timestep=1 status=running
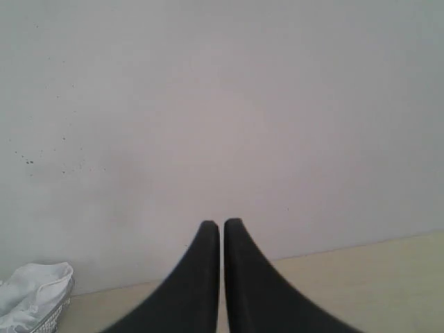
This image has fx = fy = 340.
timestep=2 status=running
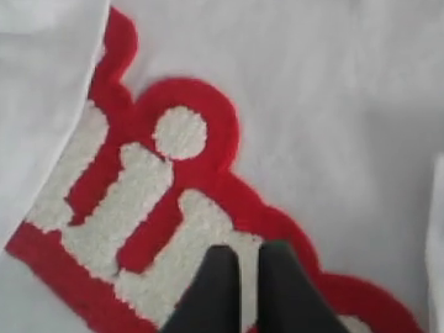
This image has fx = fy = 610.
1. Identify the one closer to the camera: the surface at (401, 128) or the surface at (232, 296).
The surface at (232, 296), it seems.
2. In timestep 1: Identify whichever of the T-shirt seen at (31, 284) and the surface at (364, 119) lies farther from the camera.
The T-shirt seen at (31, 284), it's more distant.
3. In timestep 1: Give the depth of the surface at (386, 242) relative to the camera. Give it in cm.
About 63.7 cm from the camera.
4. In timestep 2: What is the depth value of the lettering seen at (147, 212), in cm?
The camera is 20.4 cm from the lettering seen at (147, 212).
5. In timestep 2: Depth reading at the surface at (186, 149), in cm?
Roughly 20.5 cm from the viewpoint.
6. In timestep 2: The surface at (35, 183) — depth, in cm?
Approximately 21.0 cm.
